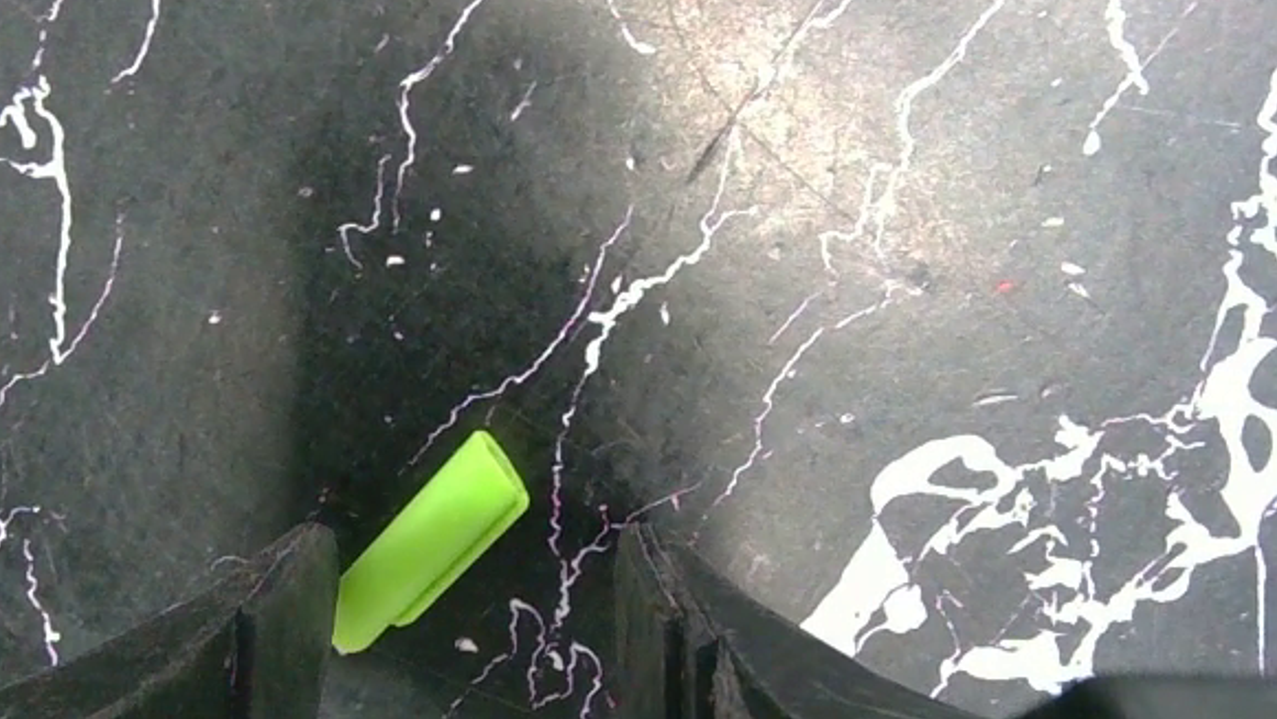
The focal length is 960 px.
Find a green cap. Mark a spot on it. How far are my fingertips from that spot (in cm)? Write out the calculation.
Where the fingertips would meet: at (473, 544), depth ≈ 14.9 cm
Green cap: at (440, 528), depth ≈ 14.8 cm
Ahead = object depth - fingertip depth = 14.8 - 14.9 = -0.1 cm
Right of the fingertips ≈ -0.5 cm
Down from the fingertips ≈ -0.3 cm
Straight-line distance = √(ahead² + right² + down²) = √((-0.1)² + (-0.5)² + (-0.3)²) = 0.6 cm
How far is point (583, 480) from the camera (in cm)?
15.2
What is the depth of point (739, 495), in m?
0.153
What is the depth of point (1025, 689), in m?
0.163
